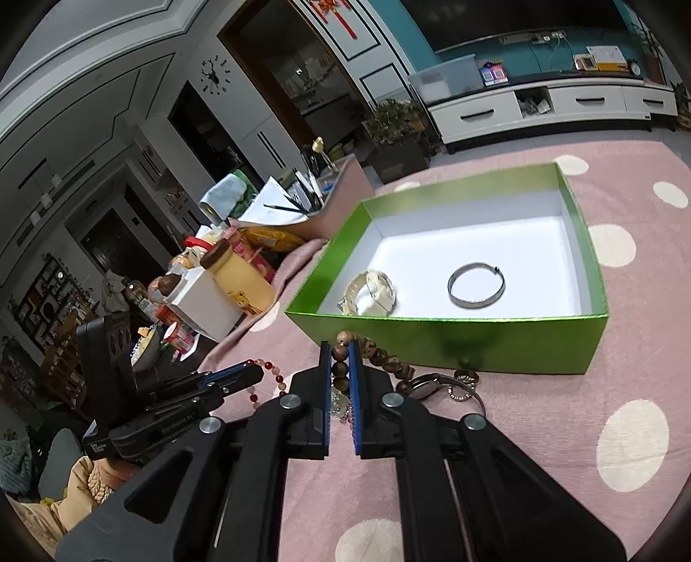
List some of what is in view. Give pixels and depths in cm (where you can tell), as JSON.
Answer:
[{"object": "brown wooden bead bracelet", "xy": [339, 370]}, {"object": "silver bangle", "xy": [476, 285]}, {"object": "pale watch", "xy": [372, 292], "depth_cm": 27.7}, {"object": "small ring", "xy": [467, 379]}]

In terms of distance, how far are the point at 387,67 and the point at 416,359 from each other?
84.10 inches

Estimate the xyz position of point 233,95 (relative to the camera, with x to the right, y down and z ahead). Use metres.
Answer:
(-1.173, -2.010, 2.193)

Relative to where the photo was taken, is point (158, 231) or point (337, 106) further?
point (158, 231)

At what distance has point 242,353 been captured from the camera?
0.39 meters

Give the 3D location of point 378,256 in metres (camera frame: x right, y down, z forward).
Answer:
(0.053, -0.036, 0.382)

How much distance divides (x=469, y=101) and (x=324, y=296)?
5.498 feet

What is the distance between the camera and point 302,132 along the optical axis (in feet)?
8.12

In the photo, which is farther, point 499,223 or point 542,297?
point 499,223

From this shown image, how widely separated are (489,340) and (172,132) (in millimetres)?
4322

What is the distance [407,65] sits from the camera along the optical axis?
143.9cm

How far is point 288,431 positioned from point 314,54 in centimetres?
448.6

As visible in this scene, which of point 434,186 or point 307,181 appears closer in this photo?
point 434,186

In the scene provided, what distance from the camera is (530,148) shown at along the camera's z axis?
114.5 cm

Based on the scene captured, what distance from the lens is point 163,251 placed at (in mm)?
4266

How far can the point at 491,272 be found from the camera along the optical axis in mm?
250

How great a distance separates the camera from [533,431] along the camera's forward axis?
0.13 metres

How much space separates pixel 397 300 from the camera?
0.30 meters
